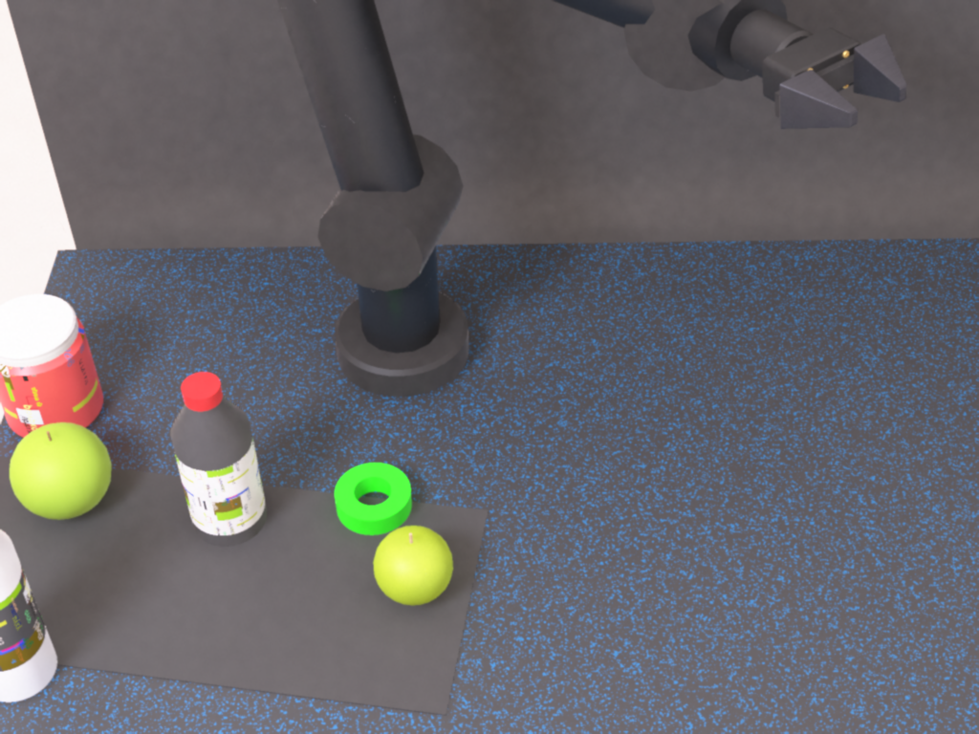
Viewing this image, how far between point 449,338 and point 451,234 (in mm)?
269

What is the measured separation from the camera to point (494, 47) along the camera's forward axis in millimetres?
1415

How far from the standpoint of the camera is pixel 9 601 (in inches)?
40.91

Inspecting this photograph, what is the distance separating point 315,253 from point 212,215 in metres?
0.151

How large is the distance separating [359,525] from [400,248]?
0.234 metres

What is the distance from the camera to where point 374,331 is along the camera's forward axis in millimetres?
1317

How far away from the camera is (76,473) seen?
1190mm

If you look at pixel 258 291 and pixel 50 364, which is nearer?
pixel 50 364

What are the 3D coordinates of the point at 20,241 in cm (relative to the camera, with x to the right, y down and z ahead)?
(-88.3, -23.7, 273.3)

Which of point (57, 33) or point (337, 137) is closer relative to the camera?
point (337, 137)

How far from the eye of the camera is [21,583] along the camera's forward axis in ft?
3.445

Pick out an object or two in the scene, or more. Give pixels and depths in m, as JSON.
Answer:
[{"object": "jar", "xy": [45, 365], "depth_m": 1.240}]

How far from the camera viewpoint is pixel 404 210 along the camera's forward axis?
3.925ft

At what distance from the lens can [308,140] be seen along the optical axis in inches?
58.73

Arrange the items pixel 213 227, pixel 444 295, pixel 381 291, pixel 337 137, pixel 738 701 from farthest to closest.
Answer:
pixel 213 227 > pixel 444 295 > pixel 381 291 > pixel 337 137 > pixel 738 701

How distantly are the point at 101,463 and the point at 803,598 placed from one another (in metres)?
0.587

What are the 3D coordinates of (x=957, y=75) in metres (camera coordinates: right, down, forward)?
(0.463, -0.288, 1.437)

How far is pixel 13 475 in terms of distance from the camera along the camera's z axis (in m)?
1.197
